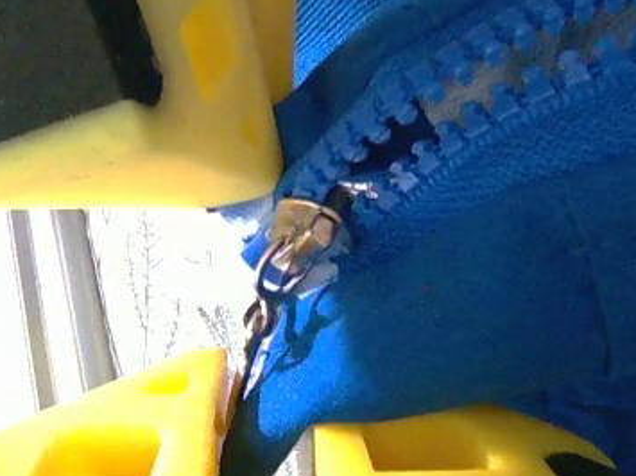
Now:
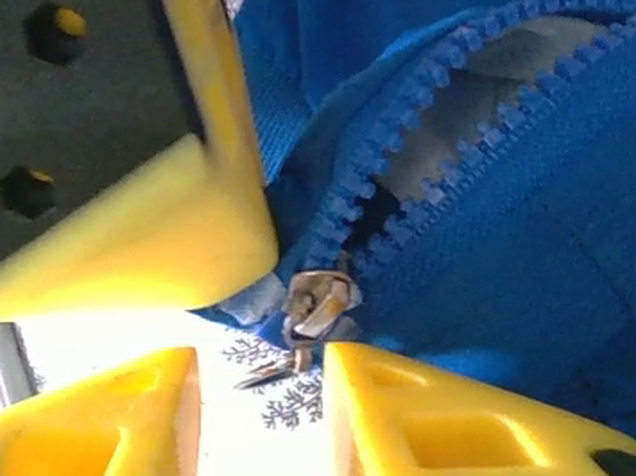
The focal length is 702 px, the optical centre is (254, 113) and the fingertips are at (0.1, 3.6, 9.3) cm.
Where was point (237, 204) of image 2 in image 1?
[202, 156]
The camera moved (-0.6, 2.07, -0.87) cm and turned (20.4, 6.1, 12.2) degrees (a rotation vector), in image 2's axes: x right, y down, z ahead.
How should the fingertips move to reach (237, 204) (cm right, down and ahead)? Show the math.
Match in image 1: (202, 156)
Lens distortion: small
Corrected for the turn = (202, 156) rotated by (-20.4, -6.1, -12.2) degrees = (157, 445)
Disparity in y = 445 - 204 = 241 px
Pixels from centre = 445 - 113 = 332 px
Depth = (focal length × move down - pixels from centre × move ahead) / disparity = (702 × 2.07 - 332 × (-0.87)) / 241 = (1453.14 - (-288.84)) / 241 = 1741.98 / 241 = 7.2 cm
Right of the camera = (x - centre x) × depth / focal length = (237 - 254) × 7.2 / 702 = -0.2 cm
Down from the camera = (y - centre y) × depth / focal length = (204 - 113) × 7.2 / 702 = 0.9 cm
Offset = (right, down, depth) - fingertips = (-0.2, 0.9, 7.2) - (0.1, 3.6, 9.3) = (-0.3, -2.7, -2.1) cm
Would closing now pinch that exact spot? no
